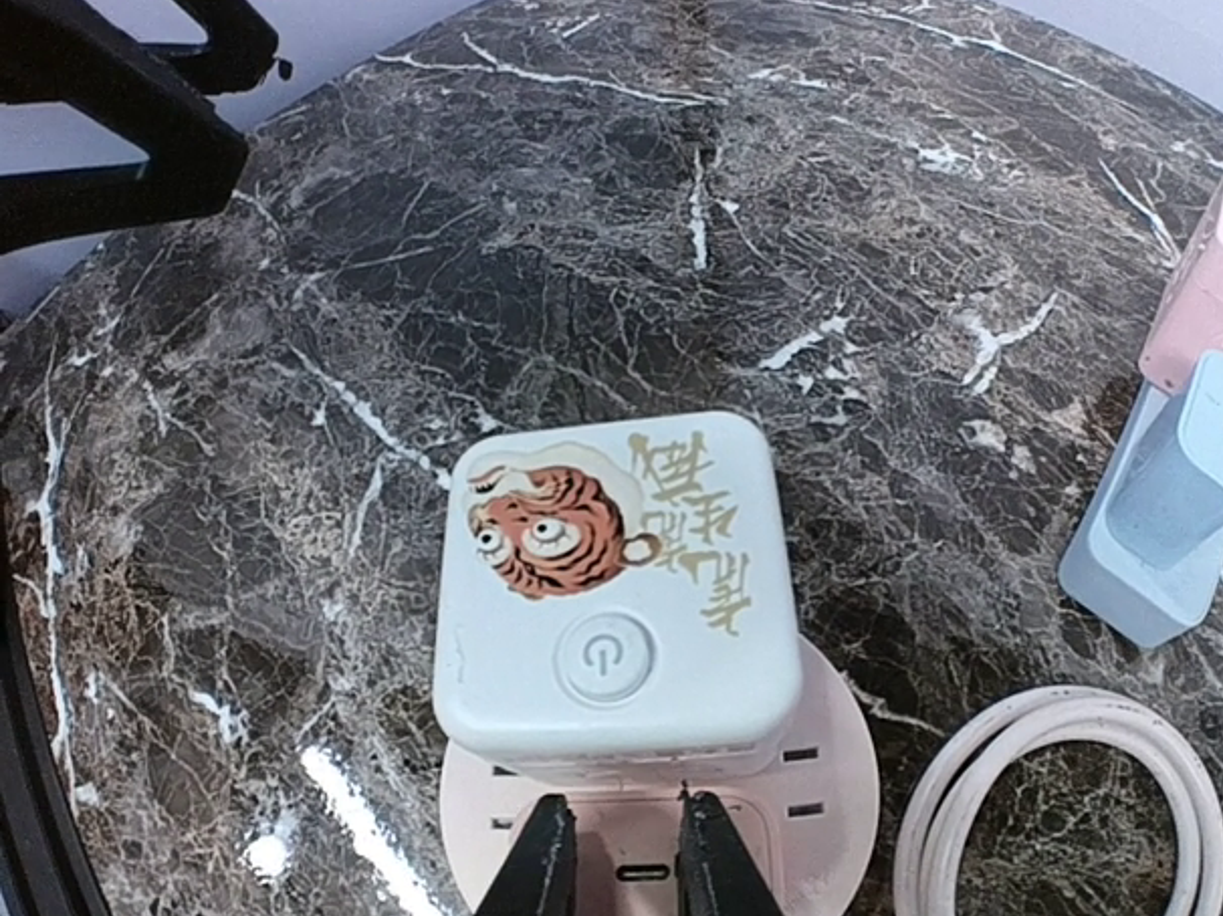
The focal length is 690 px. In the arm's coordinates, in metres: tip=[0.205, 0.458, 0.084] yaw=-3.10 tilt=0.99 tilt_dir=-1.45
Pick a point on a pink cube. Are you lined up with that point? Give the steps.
Pink cube: at (1217, 273)
Spot straight below the gripper: (669, 831)
Gap right in the picture ≈ 0.160 m
Gap up in the picture ≈ 0.111 m
Picture right, in the arm's axes = (cos(yaw), sin(yaw)) = (cos(-3.10), sin(-3.10)) = (-0.999, -0.042)
Picture up, in the arm's axes = (-sin(yaw), cos(yaw)) = (0.042, -0.999)
Move = gap right * picture right + gap up * picture up = 0.160 * (-0.999, -0.042) + 0.111 * (0.042, -0.999) = (-0.155, -0.118) m
Goal = tip + move = (0.205, 0.458) + (-0.155, -0.118) = (0.050, 0.340) m
Length of the move = sqrt((-0.155)^2 + (-0.118)^2) = 0.195 m
Lined up (within 0.02 m)? 0.195 >= 0.02, so no
